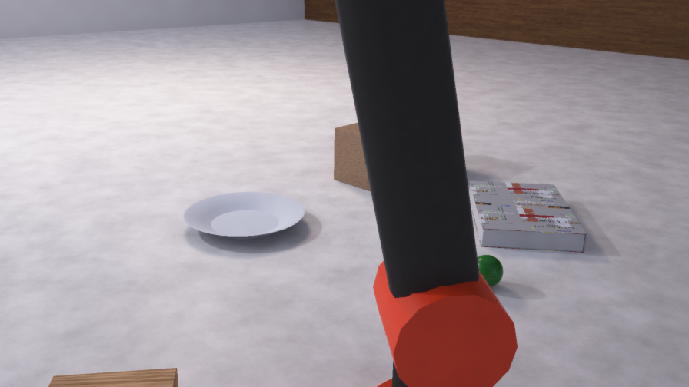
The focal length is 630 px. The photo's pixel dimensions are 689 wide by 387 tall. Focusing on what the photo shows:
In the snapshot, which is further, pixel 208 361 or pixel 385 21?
pixel 208 361

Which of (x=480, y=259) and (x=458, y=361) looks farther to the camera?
(x=480, y=259)

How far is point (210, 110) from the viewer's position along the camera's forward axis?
1.671 m

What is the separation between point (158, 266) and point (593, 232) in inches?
24.88

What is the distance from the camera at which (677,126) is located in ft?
5.262

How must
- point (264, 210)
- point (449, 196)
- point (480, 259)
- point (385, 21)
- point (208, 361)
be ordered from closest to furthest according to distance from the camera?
point (385, 21), point (449, 196), point (208, 361), point (480, 259), point (264, 210)

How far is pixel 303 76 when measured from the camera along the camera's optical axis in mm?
2205

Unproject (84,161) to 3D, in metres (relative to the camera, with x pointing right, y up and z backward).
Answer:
(-0.508, 0.062, -1.235)

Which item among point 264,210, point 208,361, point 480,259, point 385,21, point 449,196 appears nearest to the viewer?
point 385,21

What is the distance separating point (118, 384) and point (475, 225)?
584mm

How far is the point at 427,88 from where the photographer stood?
0.383 m

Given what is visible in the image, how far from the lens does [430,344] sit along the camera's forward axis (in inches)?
16.87

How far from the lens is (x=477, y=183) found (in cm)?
106.4

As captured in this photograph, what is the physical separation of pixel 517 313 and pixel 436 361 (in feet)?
1.052

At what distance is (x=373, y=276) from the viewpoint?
0.804 m

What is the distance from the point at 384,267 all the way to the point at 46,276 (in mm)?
496

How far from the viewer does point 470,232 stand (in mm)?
433

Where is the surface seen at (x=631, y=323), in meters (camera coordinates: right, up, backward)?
(0.322, -0.146, -0.708)

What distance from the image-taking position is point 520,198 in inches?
39.41

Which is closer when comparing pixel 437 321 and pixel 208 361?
pixel 437 321

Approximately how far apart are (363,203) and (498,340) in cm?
62.2

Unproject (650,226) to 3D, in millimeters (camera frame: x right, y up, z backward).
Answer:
(472, -52, -974)

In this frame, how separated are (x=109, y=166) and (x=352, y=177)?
474mm
